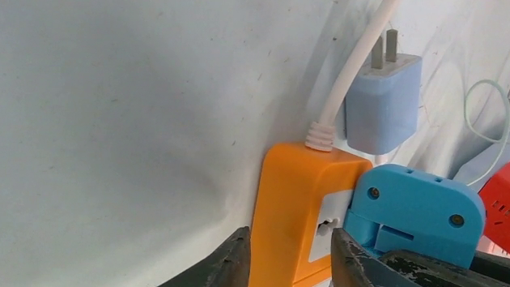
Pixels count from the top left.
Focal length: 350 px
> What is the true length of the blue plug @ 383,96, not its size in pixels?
~6.0 cm.
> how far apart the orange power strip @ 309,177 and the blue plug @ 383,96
~5.8 cm.
